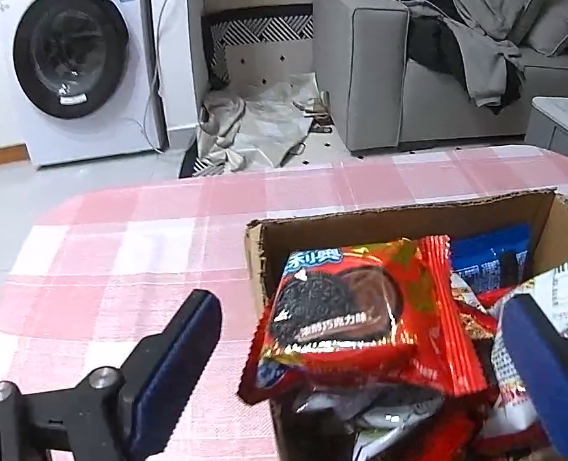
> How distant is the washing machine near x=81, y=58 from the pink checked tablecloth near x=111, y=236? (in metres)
About 1.77 m
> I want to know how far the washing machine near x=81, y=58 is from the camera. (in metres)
About 1.77 m
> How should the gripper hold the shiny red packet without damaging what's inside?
Close on it gently and lift it slowly, since a hard squeeze could crush the contents or burst the wrapper.
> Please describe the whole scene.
A gripper is reaching over an open cardboard box of packaged snacks, with a red packet on top, set on a pink and white checked cloth. Behind it are a washing machine and a grey sofa with dark clothing draped over it. A crumpled pale cloth lies on the floor between them.
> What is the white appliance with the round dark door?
A washing machine
